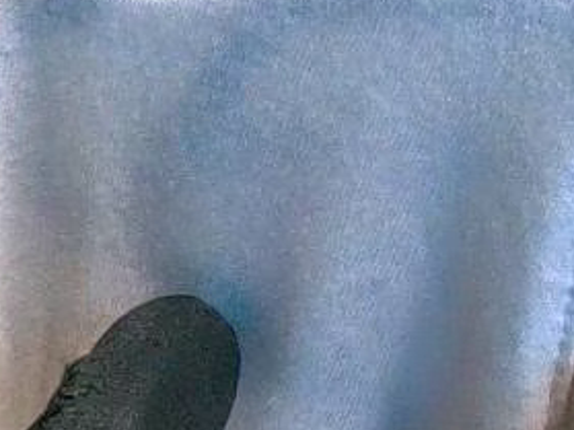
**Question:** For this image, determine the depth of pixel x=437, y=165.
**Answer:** Approximately 3.7 inches.

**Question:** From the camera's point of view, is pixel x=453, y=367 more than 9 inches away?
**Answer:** Nope.

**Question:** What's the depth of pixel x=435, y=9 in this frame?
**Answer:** Approximately 3.5 inches.

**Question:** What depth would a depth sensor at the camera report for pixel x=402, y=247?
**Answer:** Approximately 3.8 inches.

